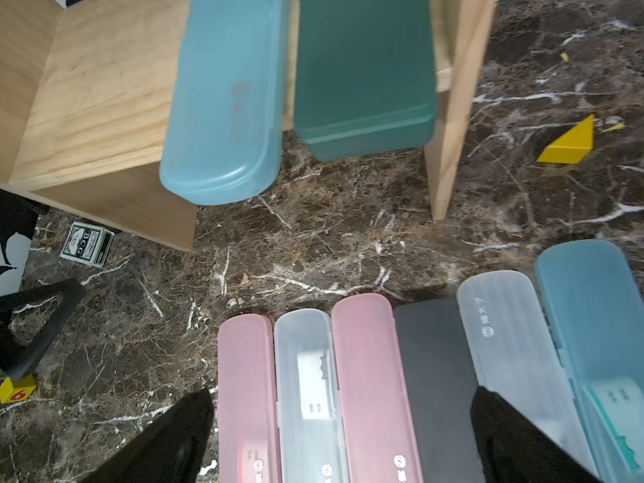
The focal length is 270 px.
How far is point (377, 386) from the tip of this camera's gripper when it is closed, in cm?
23.4

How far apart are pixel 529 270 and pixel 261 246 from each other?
1.137 feet

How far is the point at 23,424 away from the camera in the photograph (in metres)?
0.467

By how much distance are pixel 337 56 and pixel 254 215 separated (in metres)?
0.317

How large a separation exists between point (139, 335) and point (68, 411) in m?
0.158

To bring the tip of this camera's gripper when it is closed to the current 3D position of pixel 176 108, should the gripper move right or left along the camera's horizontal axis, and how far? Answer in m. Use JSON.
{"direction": "left", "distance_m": 0.098}

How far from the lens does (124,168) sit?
0.734ft

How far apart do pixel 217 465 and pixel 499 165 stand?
50.5 cm

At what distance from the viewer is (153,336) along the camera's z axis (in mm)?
431

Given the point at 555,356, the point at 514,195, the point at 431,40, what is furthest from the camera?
the point at 514,195

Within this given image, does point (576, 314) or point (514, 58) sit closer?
point (576, 314)

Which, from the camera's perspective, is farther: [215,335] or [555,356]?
[215,335]

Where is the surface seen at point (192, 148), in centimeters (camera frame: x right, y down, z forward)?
(-7.6, -5.1, 16.6)

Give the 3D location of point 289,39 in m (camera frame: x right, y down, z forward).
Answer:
(-0.020, -0.117, 0.173)

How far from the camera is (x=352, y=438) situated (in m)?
0.293

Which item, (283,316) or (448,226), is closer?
(448,226)

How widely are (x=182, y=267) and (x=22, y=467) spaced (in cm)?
37.8

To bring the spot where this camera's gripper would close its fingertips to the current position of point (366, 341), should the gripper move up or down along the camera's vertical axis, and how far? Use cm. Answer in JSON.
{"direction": "down", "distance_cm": 5.6}

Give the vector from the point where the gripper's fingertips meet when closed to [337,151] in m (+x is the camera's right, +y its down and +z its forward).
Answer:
(0.002, -0.095, 0.044)

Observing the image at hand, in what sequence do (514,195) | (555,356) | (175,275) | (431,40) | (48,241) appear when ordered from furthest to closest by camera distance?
(48,241), (175,275), (514,195), (555,356), (431,40)

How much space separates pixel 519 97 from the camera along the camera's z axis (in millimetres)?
343

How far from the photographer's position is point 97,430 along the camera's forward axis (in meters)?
0.417

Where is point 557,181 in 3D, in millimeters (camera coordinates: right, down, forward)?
(277, -65, 302)

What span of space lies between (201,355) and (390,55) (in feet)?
1.349

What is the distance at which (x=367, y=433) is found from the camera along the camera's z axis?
28.9cm

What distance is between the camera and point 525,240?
0.976ft

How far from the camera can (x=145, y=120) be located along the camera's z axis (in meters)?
0.220
